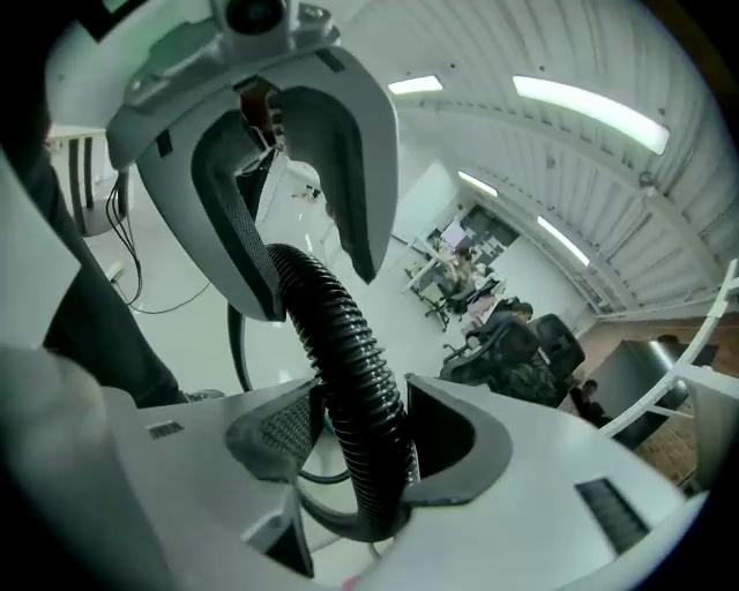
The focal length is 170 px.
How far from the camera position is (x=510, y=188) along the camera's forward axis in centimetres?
285.0

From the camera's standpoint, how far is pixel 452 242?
2774mm

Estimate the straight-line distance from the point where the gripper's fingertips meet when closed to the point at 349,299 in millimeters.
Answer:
50

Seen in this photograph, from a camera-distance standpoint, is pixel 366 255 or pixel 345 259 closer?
pixel 366 255

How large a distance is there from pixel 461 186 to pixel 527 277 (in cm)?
314.4

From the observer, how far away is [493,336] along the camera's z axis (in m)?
0.867

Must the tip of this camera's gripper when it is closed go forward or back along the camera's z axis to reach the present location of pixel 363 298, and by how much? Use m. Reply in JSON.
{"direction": "forward", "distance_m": 1.800}

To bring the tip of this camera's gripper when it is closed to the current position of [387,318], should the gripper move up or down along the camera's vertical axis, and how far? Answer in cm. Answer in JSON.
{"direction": "down", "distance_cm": 22.0}

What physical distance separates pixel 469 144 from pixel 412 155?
67.87 inches

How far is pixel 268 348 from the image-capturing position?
93.6cm

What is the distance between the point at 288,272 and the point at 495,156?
4238 millimetres

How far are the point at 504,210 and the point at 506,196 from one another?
966 mm

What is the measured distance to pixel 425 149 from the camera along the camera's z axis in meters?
3.701

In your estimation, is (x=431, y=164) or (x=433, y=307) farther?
(x=431, y=164)

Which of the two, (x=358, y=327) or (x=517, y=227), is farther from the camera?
(x=517, y=227)

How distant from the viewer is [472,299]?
229.7 cm

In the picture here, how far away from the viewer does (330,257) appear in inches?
74.16

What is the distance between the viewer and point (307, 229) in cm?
221.8

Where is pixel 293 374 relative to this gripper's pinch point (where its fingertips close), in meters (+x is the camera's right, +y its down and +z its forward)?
(-0.422, 0.420, 0.817)

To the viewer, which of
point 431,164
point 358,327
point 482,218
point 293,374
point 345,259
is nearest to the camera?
point 358,327

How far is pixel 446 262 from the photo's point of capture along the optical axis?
2306 mm

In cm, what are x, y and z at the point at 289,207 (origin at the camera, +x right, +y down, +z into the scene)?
(-116.5, -128.7, 232.9)

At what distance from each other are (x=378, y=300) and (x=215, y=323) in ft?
5.263

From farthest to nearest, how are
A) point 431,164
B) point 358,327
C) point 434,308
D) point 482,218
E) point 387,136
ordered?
point 482,218
point 431,164
point 434,308
point 358,327
point 387,136

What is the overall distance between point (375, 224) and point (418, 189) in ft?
16.303

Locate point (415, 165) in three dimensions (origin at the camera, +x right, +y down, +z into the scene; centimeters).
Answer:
(125.6, -337.7, 393.4)

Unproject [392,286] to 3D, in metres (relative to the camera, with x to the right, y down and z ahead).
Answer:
(0.363, -0.099, 2.573)
